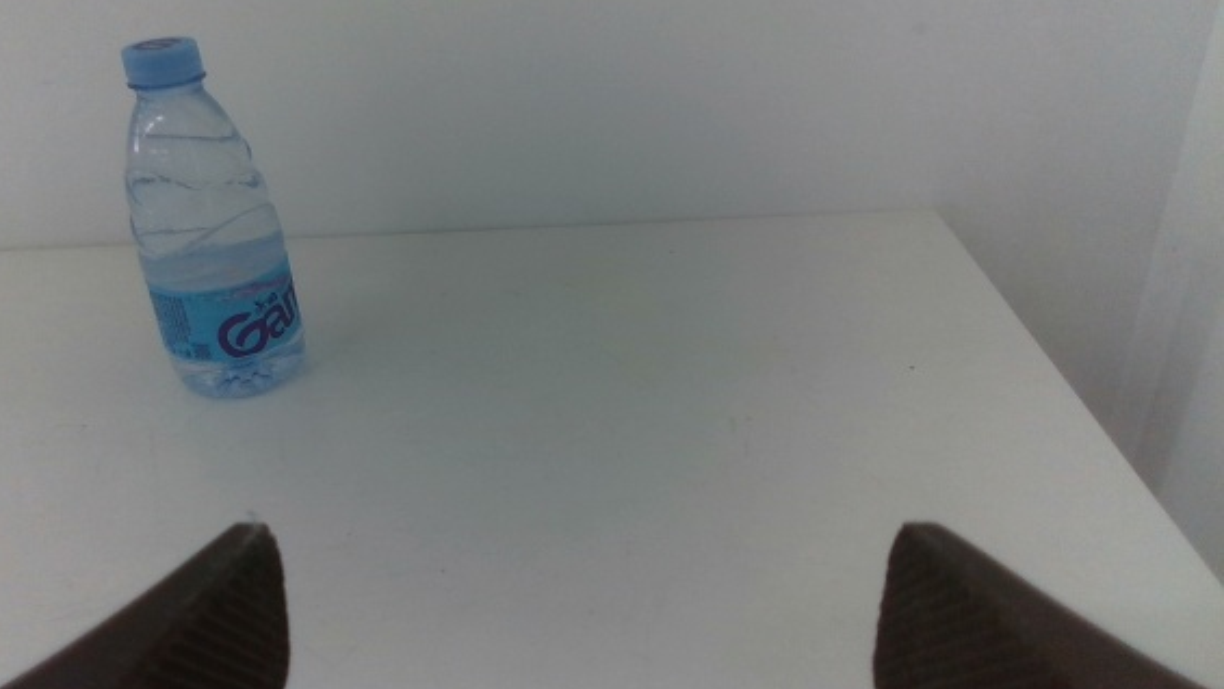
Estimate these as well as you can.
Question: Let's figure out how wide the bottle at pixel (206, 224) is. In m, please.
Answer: 0.062

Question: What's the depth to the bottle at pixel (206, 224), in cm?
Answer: 44.2

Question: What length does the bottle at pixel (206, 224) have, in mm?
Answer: 169

